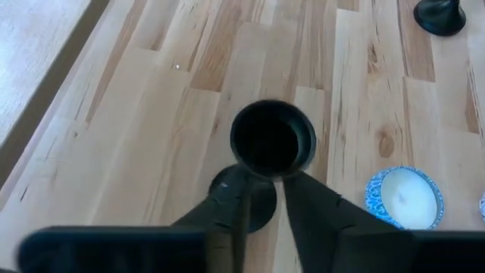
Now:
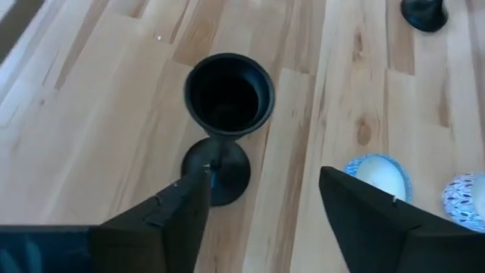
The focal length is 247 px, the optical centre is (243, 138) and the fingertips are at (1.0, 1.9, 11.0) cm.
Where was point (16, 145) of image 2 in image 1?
[54, 175]
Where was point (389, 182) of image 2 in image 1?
[418, 195]
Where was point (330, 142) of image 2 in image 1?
[351, 157]
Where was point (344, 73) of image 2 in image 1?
[360, 85]
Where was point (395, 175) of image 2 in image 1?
[423, 187]
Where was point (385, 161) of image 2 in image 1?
[411, 173]
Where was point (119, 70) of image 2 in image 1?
[142, 100]
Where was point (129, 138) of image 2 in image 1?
[154, 163]
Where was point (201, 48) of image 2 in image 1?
[217, 72]
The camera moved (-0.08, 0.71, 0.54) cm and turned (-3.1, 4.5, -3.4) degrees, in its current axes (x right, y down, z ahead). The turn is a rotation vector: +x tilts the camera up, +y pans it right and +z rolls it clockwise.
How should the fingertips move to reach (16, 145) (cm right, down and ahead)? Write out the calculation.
In image 1: (54, 175)
Lens distortion: small
Without the rotation = (54, 175) rotated by (3.1, -4.5, 3.4) degrees = (21, 151)
Shift in y = 151 - 145 = 6 px, too small to triangulate
Depth ≈ 23.0 cm
Right of the camera ≈ -21.6 cm
Down from the camera ≈ 0.6 cm
Offset = (right, down, depth) - fingertips = (-21.6, 0.6, 23.0) - (1.0, 1.9, 11.0) = (-22.6, -1.3, 12.0) cm
Between the fingers? no
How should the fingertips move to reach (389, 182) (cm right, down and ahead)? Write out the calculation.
In image 1: (418, 195)
Lens distortion: small
Without the rotation = (418, 195) rotated by (3.1, -4.5, 3.4) degrees = (386, 188)
Shift in y = 188 - 182 = 6 px, too small to triangulate
Depth ≈ 23.9 cm
Right of the camera ≈ 14.3 cm
Down from the camera ≈ 4.3 cm
Offset = (right, down, depth) - fingertips = (14.3, 4.3, 23.9) - (1.0, 1.9, 11.0) = (13.3, 2.4, 12.9) cm
Between the fingers? no
